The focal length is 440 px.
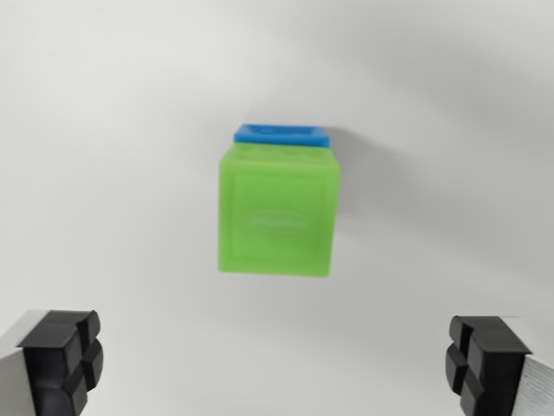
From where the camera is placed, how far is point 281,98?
0.935 ft

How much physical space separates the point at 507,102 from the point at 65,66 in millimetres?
284

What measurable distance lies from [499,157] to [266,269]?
0.187m

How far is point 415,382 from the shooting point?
0.344 m

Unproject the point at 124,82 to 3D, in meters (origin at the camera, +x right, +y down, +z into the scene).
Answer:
(-0.103, -0.081, 0.284)

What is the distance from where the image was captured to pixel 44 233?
1.029ft

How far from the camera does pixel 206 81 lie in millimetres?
283

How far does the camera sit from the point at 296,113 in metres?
0.288

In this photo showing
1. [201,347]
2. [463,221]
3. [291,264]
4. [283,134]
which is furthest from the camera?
[201,347]

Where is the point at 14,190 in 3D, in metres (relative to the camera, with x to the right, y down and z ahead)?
(-0.186, -0.013, 0.305)

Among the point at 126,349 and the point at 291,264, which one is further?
the point at 126,349

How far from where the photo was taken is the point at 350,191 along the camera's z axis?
0.991ft

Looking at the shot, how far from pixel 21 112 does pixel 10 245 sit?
3.80 inches

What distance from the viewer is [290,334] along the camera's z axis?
1.096 feet

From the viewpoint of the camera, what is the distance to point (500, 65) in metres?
0.277

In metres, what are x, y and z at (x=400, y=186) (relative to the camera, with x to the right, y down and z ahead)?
(0.080, -0.015, 0.301)

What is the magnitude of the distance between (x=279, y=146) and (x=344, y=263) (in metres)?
0.119

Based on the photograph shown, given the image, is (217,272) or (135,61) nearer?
(135,61)

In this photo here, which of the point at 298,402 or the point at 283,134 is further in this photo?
the point at 298,402

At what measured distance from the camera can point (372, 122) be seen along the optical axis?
0.947 ft

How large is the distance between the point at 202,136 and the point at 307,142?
0.085m

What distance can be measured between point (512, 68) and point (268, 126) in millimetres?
158

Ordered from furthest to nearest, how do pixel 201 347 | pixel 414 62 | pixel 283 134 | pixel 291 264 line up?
1. pixel 201 347
2. pixel 414 62
3. pixel 283 134
4. pixel 291 264
